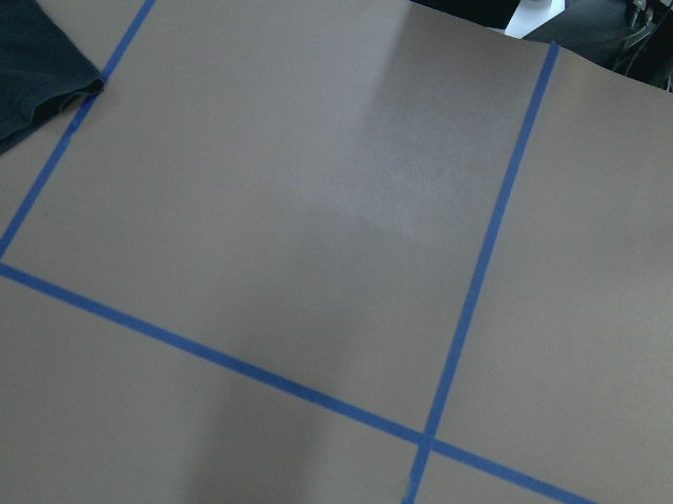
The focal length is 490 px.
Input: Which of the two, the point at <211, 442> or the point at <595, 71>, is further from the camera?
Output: The point at <595, 71>
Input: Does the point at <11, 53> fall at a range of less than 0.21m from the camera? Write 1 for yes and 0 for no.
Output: 0
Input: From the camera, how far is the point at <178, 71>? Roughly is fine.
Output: 0.47m
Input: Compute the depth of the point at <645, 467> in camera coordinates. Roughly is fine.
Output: 0.39m
